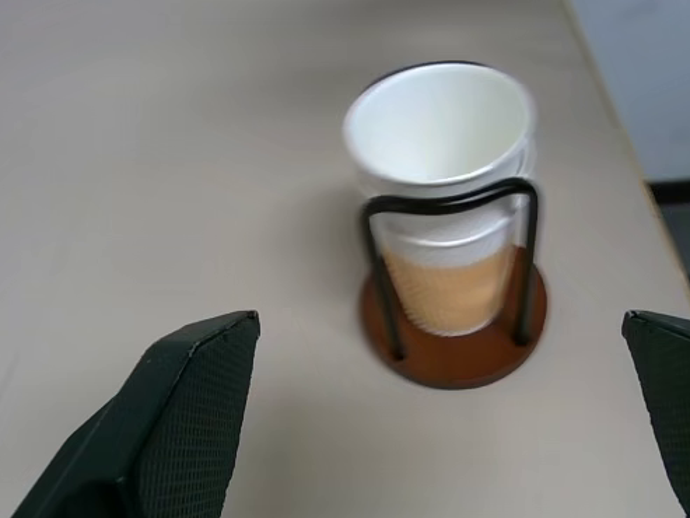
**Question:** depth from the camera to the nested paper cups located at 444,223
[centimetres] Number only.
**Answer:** 20.4

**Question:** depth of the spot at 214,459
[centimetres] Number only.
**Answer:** 8.0

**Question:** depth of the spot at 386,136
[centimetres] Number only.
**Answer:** 23.4

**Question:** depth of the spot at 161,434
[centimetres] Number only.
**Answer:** 6.5

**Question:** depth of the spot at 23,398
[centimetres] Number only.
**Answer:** 30.9

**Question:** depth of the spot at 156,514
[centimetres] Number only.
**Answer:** 6.3

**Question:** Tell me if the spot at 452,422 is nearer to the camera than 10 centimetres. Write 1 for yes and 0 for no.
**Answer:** 0

